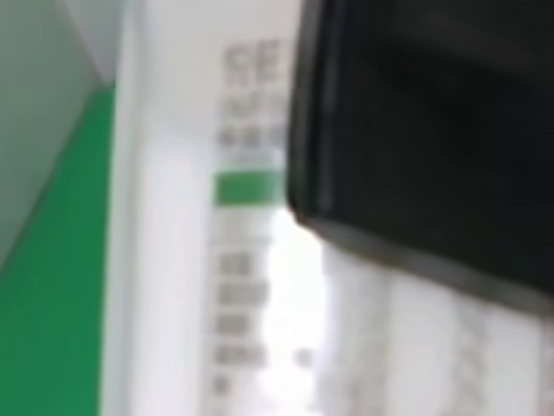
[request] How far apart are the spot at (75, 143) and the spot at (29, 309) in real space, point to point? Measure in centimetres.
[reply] 13
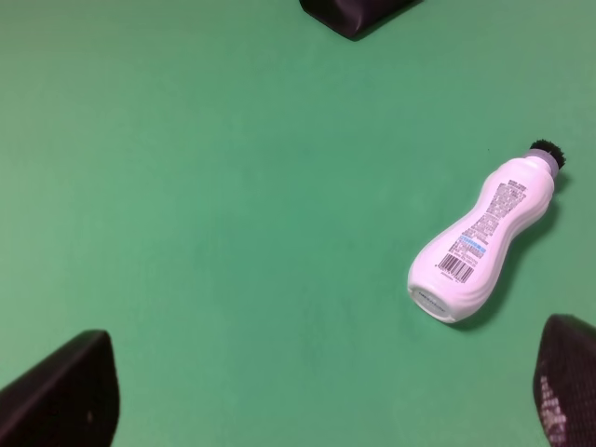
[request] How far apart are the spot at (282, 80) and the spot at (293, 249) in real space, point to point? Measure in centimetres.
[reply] 15
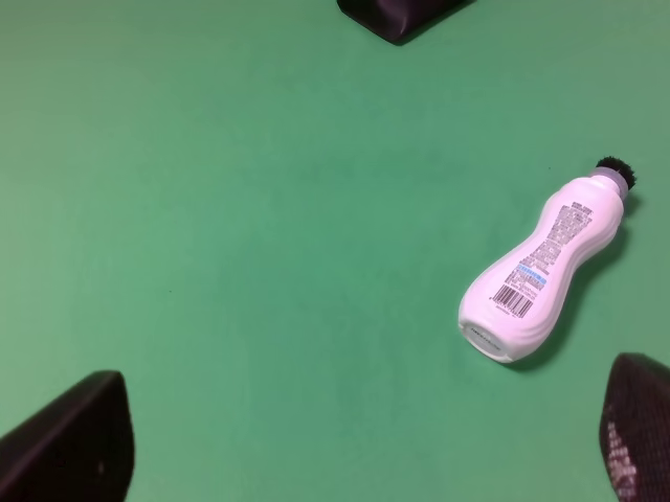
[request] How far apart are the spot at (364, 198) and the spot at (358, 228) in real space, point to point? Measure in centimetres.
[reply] 2
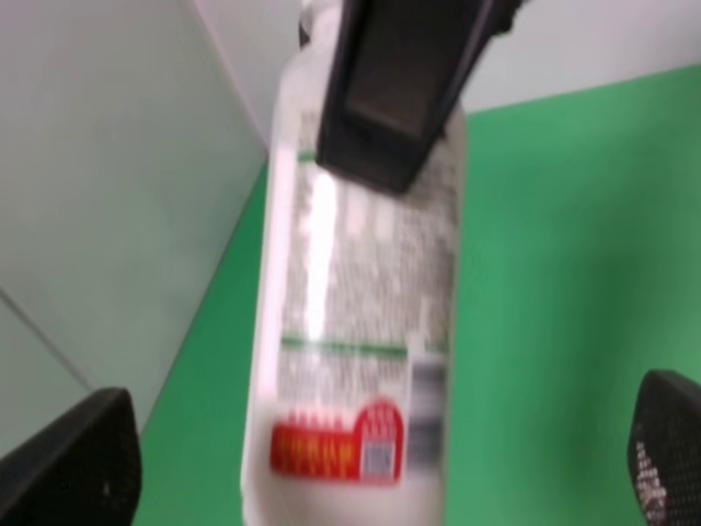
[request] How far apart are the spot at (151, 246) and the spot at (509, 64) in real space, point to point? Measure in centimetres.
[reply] 36
